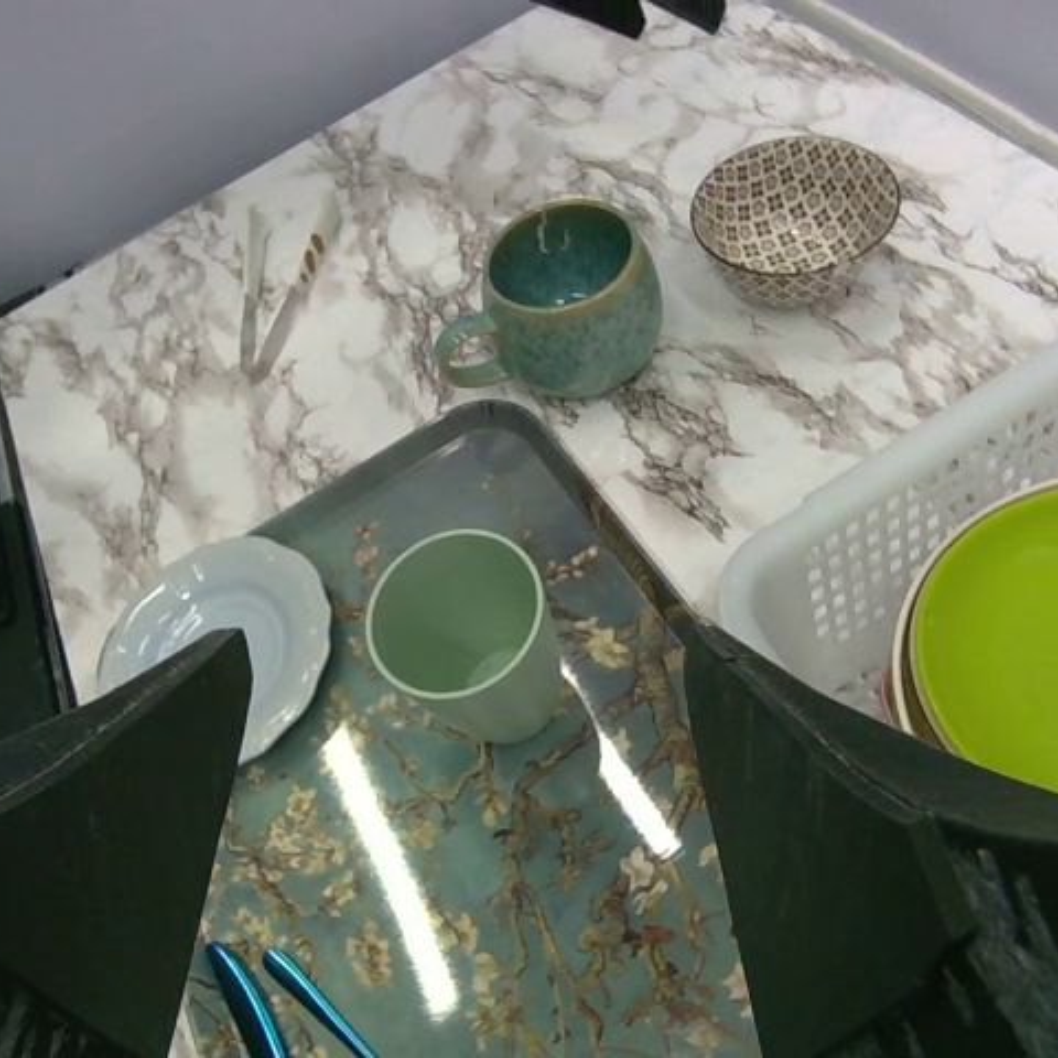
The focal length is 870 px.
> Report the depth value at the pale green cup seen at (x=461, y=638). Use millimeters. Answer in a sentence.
From where the picture was taken, the pale green cup seen at (x=461, y=638) is about 436 mm away.
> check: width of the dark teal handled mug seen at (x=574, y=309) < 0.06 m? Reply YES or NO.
NO
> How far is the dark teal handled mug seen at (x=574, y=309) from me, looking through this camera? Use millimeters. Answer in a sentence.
Measured from the camera, the dark teal handled mug seen at (x=574, y=309) is 474 mm away.
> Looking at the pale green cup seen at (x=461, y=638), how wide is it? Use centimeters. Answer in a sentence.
Edge to edge, the pale green cup seen at (x=461, y=638) spans 7.8 cm.
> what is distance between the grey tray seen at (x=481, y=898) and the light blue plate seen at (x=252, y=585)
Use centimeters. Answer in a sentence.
The direct distance between the grey tray seen at (x=481, y=898) and the light blue plate seen at (x=252, y=585) works out to 22.6 cm.
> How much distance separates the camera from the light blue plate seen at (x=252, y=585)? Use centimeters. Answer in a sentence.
The estimated depth of the light blue plate seen at (x=252, y=585) from the camera is 51.6 cm.
